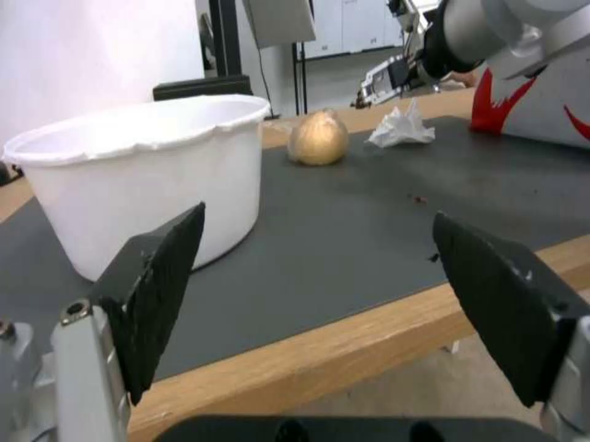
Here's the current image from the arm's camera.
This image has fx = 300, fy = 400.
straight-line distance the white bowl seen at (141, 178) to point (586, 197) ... 0.42 meters
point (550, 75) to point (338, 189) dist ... 0.32 meters
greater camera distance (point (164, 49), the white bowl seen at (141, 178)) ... point (164, 49)
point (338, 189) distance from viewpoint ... 0.37 meters
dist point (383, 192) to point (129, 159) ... 0.27 meters
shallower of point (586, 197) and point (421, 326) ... point (421, 326)
